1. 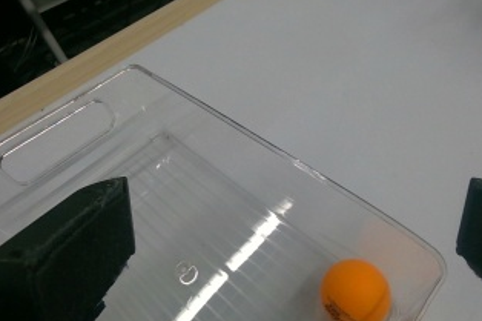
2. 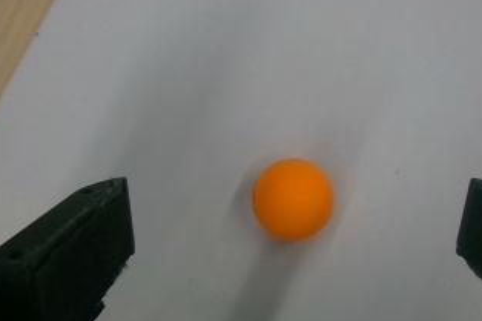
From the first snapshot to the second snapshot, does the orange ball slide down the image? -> No
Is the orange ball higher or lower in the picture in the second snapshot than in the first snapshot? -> Higher
